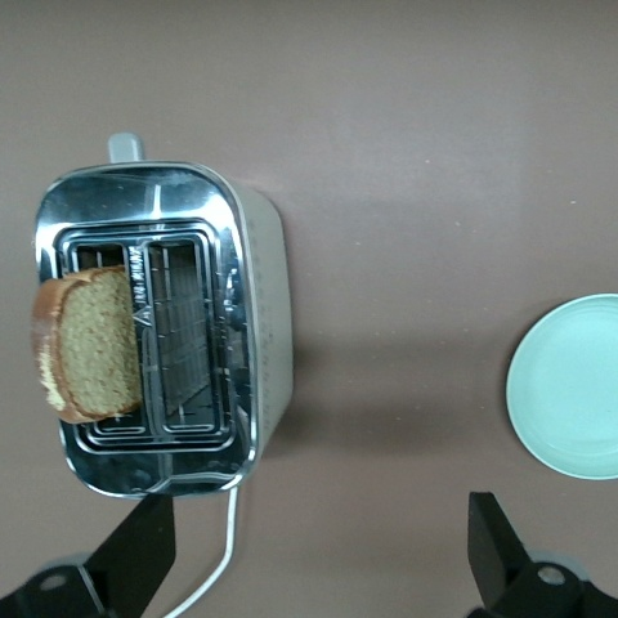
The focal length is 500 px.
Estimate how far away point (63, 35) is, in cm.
50.6
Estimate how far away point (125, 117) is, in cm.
51.5
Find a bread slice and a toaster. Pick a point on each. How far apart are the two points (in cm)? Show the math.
Bread slice: at (85, 350), depth: about 33.4 cm
Toaster: at (197, 238), depth: about 34.6 cm
Offset in the image plane: about 10.5 cm
Depth offset = 34.6 - 33.4 = 1.2 cm
Total distance = sqrt(offset in the image plane^2 + depth offset^2) = sqrt(10.5^2 + 1.2^2) = 10.6 cm
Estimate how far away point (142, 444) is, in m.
0.371
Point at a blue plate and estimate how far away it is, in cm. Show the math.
Position in the image: (605, 374)
Edge pixels: (603, 295), (603, 478)
Apparent size = 478 - 295 = 183 px
True size: about 19.8 cm
Depth = focal length * true size / apparent size = 500 * 19.8 / 183 = 54.1 cm
